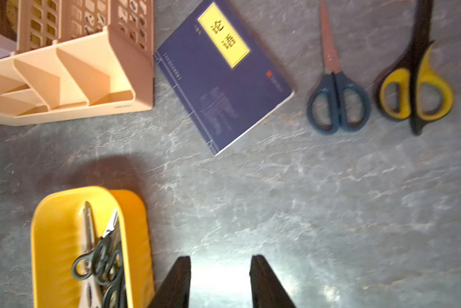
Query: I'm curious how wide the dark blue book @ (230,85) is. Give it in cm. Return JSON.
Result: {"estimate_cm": 12.8}
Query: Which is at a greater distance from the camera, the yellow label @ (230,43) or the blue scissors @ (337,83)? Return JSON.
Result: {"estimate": "yellow label"}
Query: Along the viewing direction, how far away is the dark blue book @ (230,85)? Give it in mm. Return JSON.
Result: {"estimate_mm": 269}
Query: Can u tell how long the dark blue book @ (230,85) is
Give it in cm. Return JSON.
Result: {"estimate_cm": 18.5}
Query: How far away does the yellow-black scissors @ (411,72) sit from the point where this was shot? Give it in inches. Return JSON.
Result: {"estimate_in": 8.6}
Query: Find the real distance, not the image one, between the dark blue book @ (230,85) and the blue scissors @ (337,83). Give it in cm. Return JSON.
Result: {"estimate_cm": 13.3}
